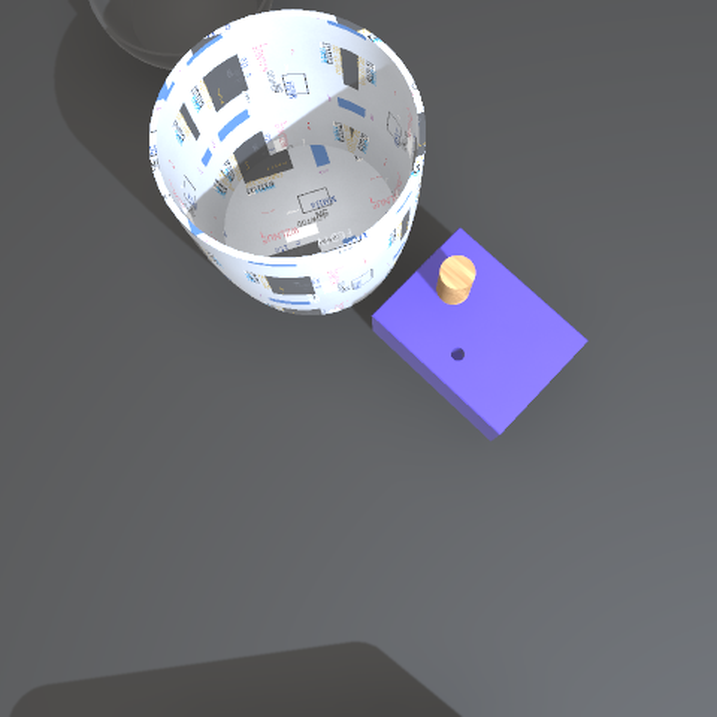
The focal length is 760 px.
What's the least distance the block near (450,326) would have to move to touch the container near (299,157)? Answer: ~0.008 m
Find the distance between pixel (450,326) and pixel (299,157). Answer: ~0.111 m
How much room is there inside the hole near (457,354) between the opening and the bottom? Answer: ~0.008 m
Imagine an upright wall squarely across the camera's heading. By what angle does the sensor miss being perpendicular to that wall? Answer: ~12 deg
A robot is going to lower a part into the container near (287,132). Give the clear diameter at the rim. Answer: ~0.091 m
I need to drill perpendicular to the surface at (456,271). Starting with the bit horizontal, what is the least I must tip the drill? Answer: ~90 deg
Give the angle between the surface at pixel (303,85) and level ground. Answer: ~87 deg
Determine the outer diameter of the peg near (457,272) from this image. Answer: ~0.014 m
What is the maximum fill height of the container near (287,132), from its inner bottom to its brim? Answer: ~0.085 m
